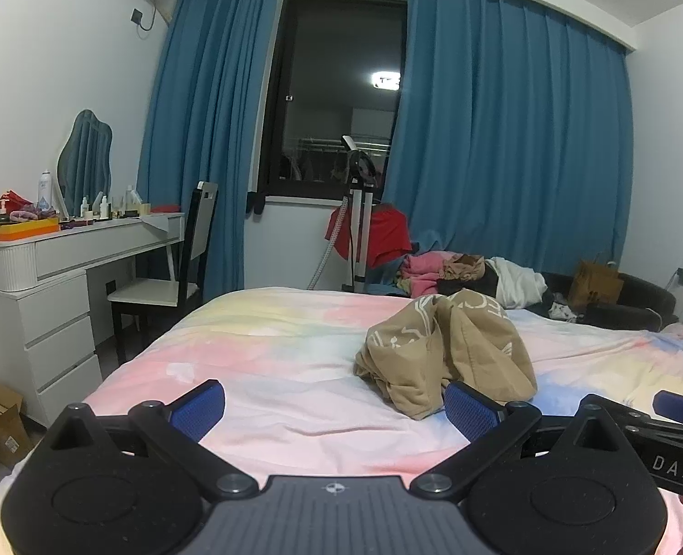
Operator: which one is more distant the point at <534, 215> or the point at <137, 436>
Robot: I'd go with the point at <534, 215>.
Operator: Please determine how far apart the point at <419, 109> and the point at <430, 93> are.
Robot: Estimated: 0.12 m.
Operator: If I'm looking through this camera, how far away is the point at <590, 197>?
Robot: Around 1.58 m.
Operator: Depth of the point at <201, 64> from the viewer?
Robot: Estimated at 1.63 m.
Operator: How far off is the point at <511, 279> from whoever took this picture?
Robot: It's about 1.32 m away.
